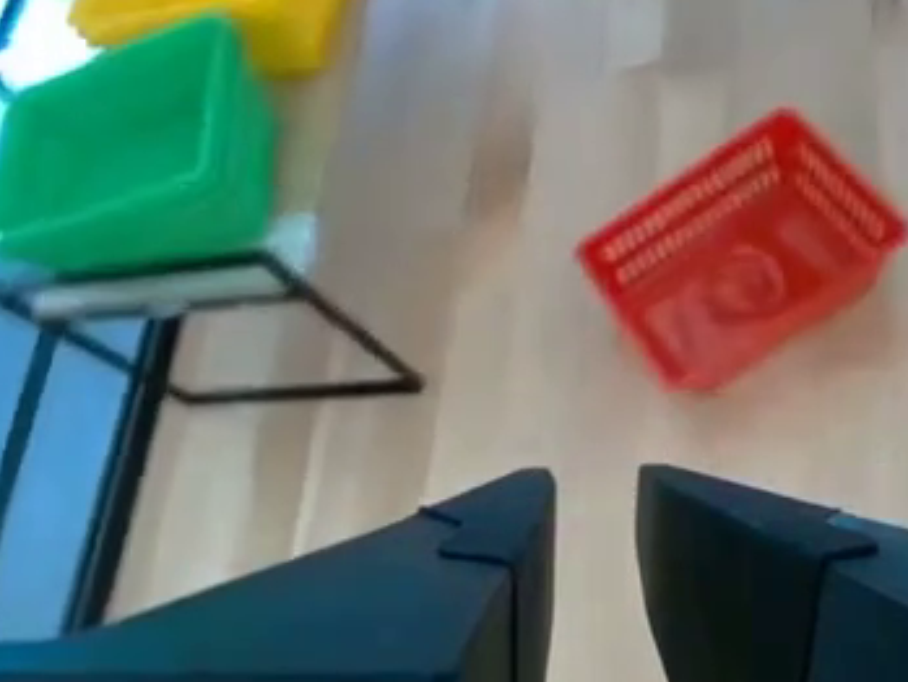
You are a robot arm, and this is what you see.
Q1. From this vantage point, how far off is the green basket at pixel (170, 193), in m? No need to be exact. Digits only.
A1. 0.41

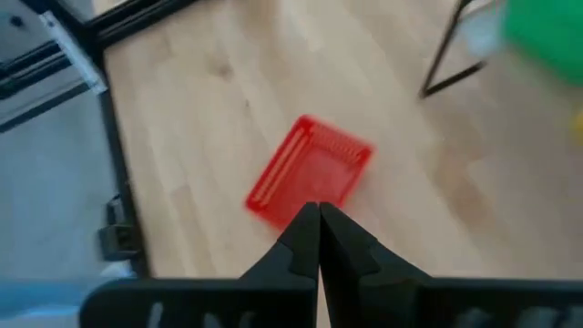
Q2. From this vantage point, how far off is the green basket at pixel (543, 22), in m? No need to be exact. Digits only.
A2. 0.25

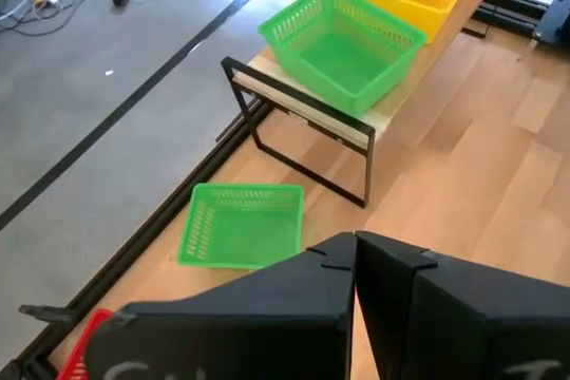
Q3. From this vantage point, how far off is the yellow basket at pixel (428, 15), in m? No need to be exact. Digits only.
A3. 0.37

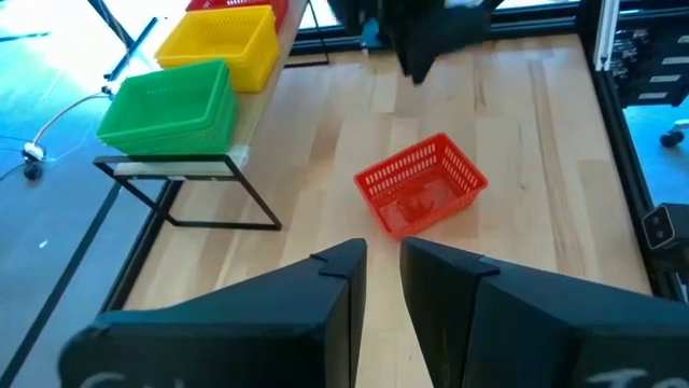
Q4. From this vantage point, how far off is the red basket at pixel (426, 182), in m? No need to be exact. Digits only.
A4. 0.55

